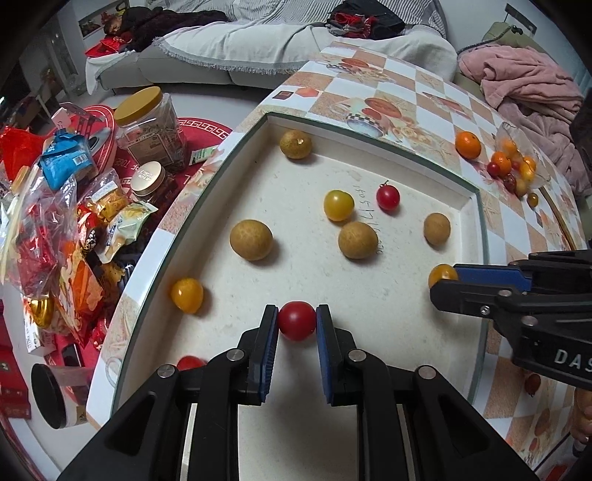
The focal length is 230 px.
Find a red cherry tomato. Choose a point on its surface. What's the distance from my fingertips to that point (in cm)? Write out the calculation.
Where the fingertips would meet: at (297, 312), depth ≈ 13.1 cm
Red cherry tomato: at (297, 320), depth ≈ 11.0 cm
Forward = object depth − fingertip depth = 11.0 − 13.1 = -2.1 cm
Right of the fingertips ≈ 0.0 cm
Down from the fingertips ≈ -0.1 cm
Total distance = √(forward² + right² + down²) = √((-2.1)² + 0.0² + (-0.1)²) = 2.1 cm
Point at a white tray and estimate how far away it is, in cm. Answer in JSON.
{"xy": [470, 207], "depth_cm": 16.7}
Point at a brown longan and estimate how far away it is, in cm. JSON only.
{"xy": [358, 240], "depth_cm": 13.9}
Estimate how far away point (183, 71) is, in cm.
88.0
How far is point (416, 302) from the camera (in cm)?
14.6
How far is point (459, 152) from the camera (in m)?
0.223
